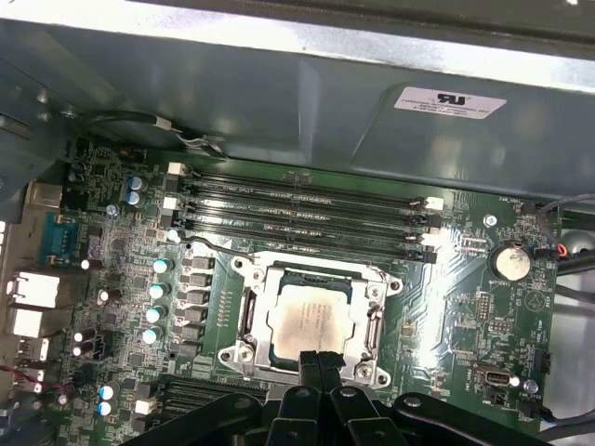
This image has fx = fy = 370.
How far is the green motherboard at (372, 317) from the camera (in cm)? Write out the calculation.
True size ≈ 27.9 cm
Endpoints: (87, 294), (550, 332)
Size in the image = √((550 − 87)² + (332 − 294)²) = 465 px
Distance = focal length × true size ÷ size in the image = 370 × 27.9 ÷ 465 = 22.2 cm
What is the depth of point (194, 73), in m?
0.13
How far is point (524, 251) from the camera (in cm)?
21.4
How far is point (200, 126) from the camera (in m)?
0.19
